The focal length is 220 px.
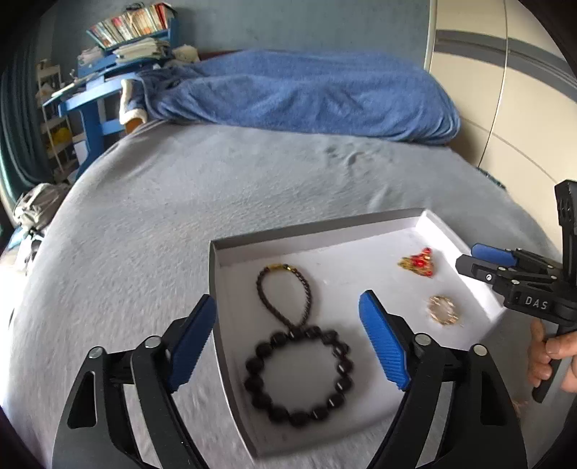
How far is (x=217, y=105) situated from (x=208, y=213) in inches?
22.33

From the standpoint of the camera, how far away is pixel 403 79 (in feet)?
2.153

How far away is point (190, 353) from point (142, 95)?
0.860 m

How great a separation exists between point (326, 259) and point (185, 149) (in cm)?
45.2

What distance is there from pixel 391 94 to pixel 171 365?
974mm

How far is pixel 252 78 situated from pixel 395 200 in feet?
2.292

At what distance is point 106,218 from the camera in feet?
0.851

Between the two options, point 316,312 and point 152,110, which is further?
point 152,110

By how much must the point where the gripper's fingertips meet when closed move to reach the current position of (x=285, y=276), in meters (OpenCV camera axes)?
(-0.003, 0.003, 0.091)

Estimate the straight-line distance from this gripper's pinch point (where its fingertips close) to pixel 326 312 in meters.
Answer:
0.080

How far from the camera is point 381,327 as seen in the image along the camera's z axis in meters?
0.084

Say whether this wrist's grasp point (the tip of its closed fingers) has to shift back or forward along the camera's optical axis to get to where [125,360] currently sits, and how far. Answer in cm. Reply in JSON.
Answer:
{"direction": "back", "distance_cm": 7.1}

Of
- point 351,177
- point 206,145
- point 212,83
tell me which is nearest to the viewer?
point 351,177

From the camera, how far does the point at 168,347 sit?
0.066 metres

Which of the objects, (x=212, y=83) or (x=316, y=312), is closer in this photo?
(x=316, y=312)

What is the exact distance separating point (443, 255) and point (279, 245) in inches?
8.91

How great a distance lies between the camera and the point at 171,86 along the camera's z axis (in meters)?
0.609

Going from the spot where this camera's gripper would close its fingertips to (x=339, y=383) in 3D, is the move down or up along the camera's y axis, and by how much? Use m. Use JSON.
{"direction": "down", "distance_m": 0.072}

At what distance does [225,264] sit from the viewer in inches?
8.78

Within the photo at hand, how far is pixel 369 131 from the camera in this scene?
2.318ft

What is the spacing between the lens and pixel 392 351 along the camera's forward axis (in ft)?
0.232

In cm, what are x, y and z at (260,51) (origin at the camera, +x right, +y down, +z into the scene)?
(-13.1, -87.1, 75.4)

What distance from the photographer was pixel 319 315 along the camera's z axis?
0.191m

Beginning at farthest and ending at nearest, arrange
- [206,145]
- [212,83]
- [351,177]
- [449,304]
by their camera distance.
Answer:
[212,83]
[206,145]
[351,177]
[449,304]

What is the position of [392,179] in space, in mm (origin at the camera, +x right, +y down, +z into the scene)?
(223, -127, 429)

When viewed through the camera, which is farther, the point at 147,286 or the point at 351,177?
the point at 351,177

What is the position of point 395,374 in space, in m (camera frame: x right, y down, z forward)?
(0.040, 0.051, 0.064)
